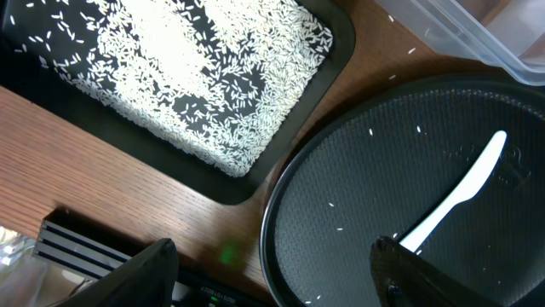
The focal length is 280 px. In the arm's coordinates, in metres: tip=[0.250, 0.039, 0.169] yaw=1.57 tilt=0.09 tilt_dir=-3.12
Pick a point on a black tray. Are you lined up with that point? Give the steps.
Black tray: at (35, 82)
Where the gripper would land: (274, 122)
Gap right in the image ≈ -0.211 m
Gap up in the image ≈ 0.036 m
Image right, in the arm's axes = (cos(yaw), sin(yaw)) = (cos(1.57), sin(1.57)) = (0.001, 1.000)
Image up, in the arm's axes = (-sin(yaw), cos(yaw)) = (-1.000, 0.001)
Move = gap right × image right + gap up × image up = -0.211 × (0.001, 1.000) + 0.036 × (-1.000, 0.001) = (-0.036, -0.211) m
New position = tip + move = (0.250, 0.039) + (-0.036, -0.211) = (0.214, -0.172) m
Distance to move = √((-0.036)² + (-0.211)²) = 0.214 m
Lined up (within 0.02 m)? 0.214 ≥ 0.02, so no
